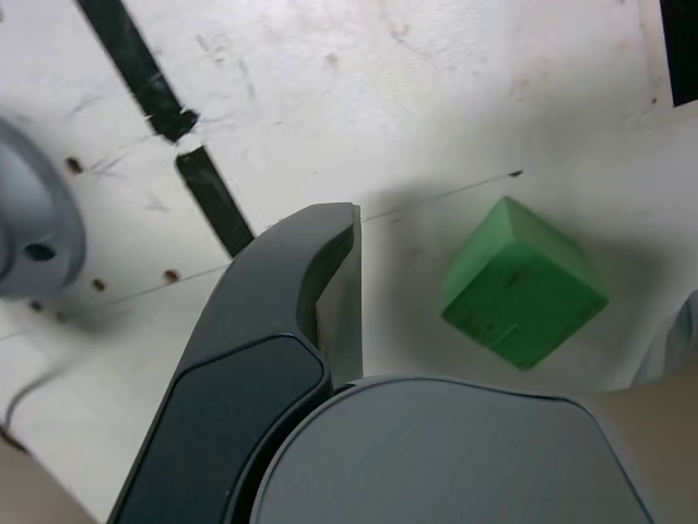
[INFO] the green cube at (524, 284) to the surface at (515, 182) dist: 5 centimeters.
[INFO] the green cube at (524, 284) depth: 13 centimeters.
[INFO] range to the surface at (653, 303): 17 centimeters.
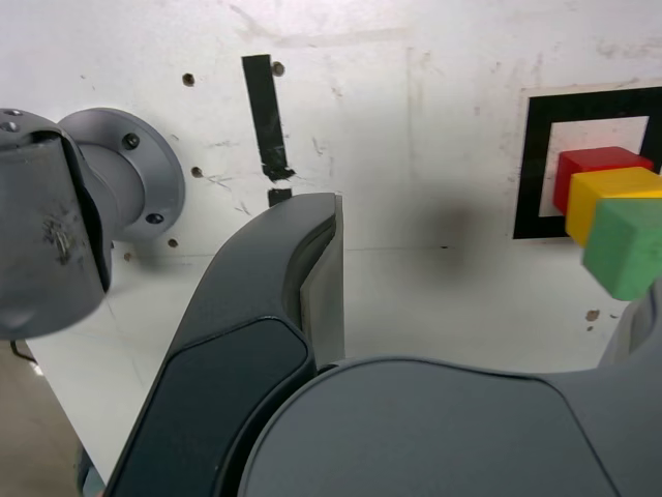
[INFO] the surface at (398, 330) to the red cube at (592, 158) dist: 20 centimeters.
[INFO] the surface at (398, 330) depth: 37 centimeters.
[INFO] range to the red cube at (592, 158): 26 centimeters.
